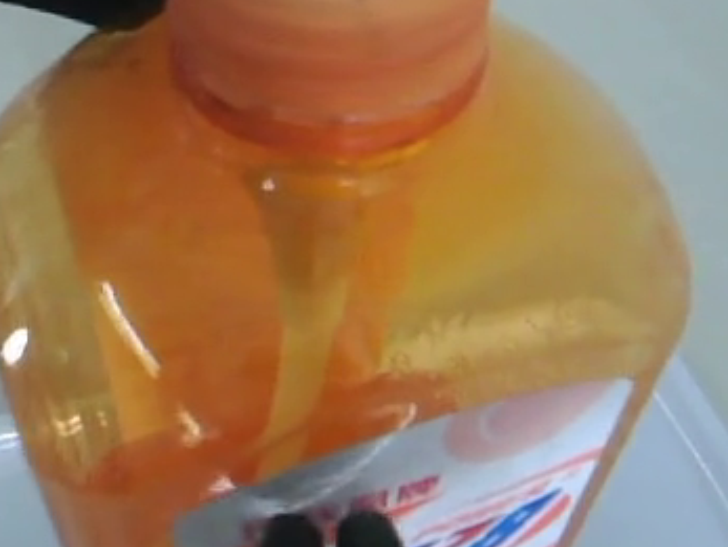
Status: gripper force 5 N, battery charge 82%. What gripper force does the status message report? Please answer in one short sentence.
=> The reported gripper force is 5 N.
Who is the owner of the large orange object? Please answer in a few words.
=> The photo cannot show that.
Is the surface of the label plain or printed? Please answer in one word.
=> Printed
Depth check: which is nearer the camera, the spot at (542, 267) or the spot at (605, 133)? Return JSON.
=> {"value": "spot at (542, 267)"}
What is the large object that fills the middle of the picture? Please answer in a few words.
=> A translucent bottle.
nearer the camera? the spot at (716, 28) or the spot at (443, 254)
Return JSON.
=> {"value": "spot at (443, 254)"}
